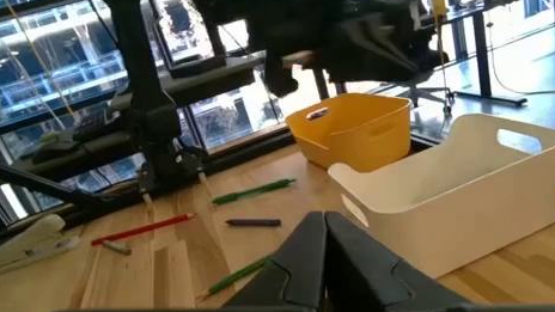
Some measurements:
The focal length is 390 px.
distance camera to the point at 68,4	319.5 centimetres.
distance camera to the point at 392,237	31.1 centimetres.
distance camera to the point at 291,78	39.0 centimetres.
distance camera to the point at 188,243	52.3 centimetres.
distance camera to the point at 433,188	44.8 centimetres.
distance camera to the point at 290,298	6.0 centimetres.
